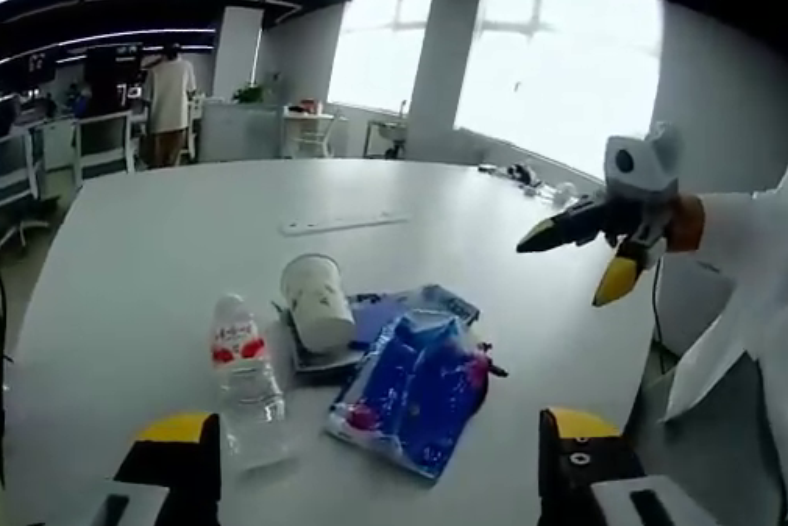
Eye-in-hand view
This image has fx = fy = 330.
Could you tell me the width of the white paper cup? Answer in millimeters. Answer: 52 mm
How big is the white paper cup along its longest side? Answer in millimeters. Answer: 101 mm
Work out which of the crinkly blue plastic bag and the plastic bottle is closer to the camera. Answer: the plastic bottle
